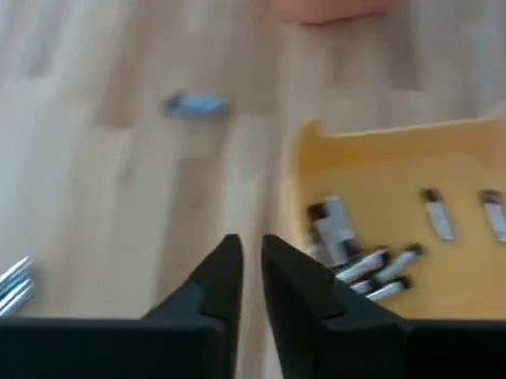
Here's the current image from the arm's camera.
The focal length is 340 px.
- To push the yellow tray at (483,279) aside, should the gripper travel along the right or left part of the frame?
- right
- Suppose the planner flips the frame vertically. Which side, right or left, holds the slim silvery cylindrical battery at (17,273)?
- left
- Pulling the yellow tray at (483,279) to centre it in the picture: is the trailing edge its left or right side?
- right
